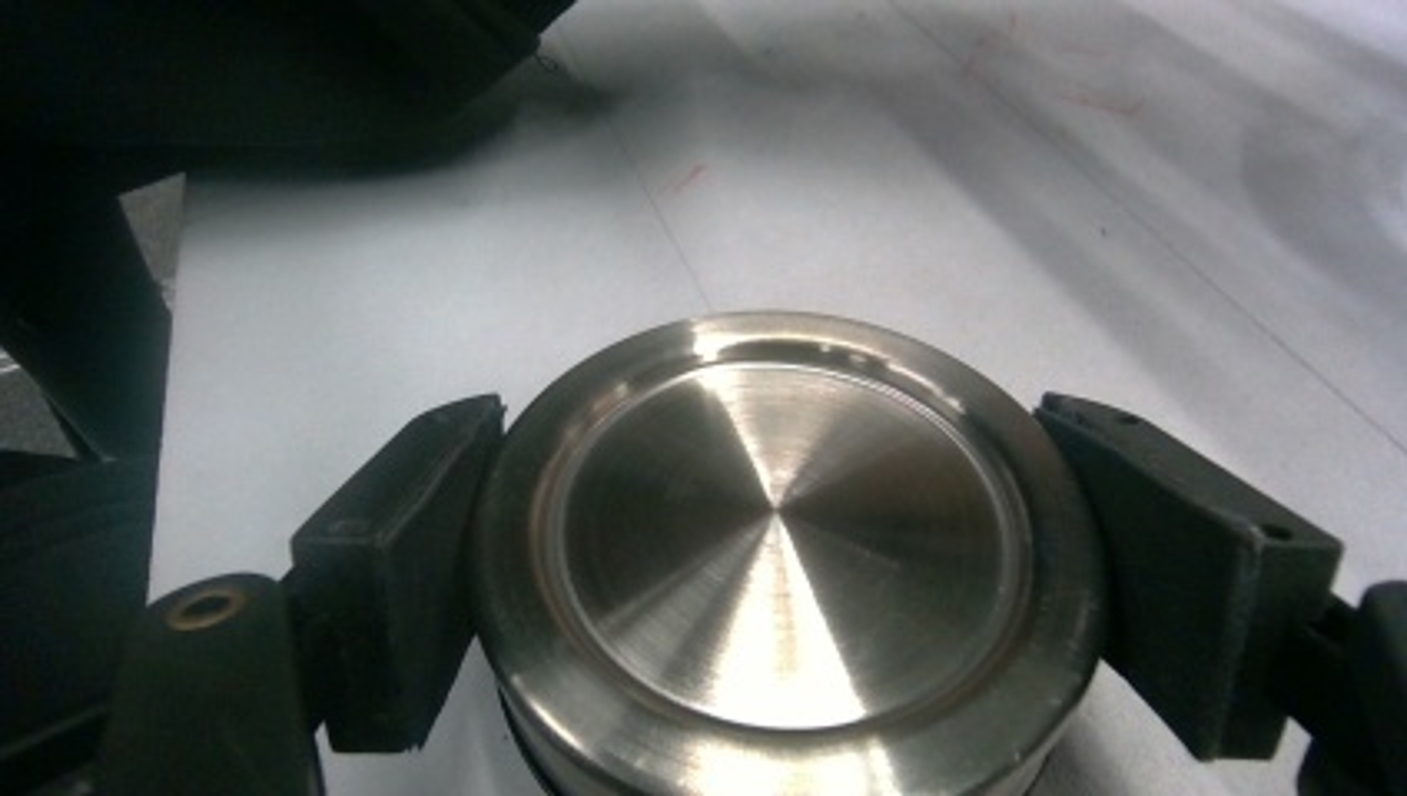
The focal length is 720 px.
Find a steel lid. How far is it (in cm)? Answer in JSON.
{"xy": [788, 555], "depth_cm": 7.4}
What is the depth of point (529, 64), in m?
0.202
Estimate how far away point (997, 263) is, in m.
0.148
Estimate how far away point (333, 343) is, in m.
0.147
